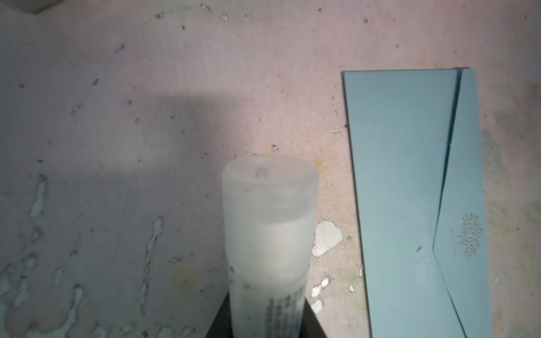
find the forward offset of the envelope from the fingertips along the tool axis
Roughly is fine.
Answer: 7 centimetres or so.
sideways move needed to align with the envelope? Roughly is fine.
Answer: About 10 centimetres right, I think.
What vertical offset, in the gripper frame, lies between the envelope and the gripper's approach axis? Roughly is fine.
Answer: Just 7 centimetres up.
